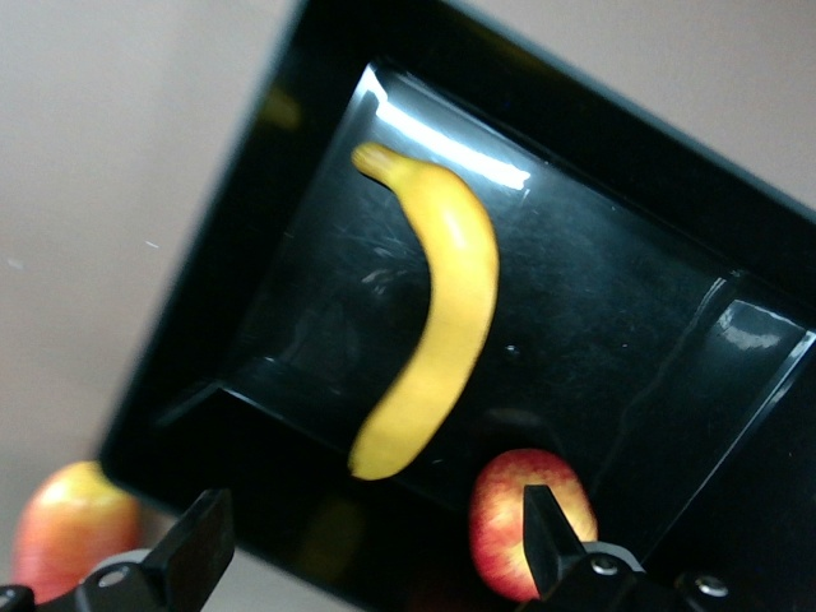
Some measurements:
L/R offset to the red-yellow mango located at [72, 523] from the tips? Answer in a sentence.
Answer: Measured sideways from the fingers, the position of the red-yellow mango located at [72, 523] is 189 mm to the left.
Which way is the banana located at [440, 306], left or right of the gripper jaws? Answer in a sentence.
Answer: To reach the banana located at [440, 306], the hand has to go right.
Next target the apple located at [510, 523]: what gripper-frame move gets the fingertips there? Answer in a sentence.
Answer: Your fingertips get to the apple located at [510, 523] if you move the hand 61 mm to the right, 55 mm down and 86 mm forward.
What's the forward offset of the red-yellow mango located at [72, 523] from the fingertips along the tool axis? Answer in a sentence.
Answer: Counting only the direction the gripper points, the red-yellow mango located at [72, 523] is ahead of the jaw tips by 117 mm.
In gripper-forward terms, how far away is the banana located at [440, 306] from the tips? Answer in a sentence.
Answer: Measured along the approach axis, the fingertips are short of the banana located at [440, 306] by 97 mm.
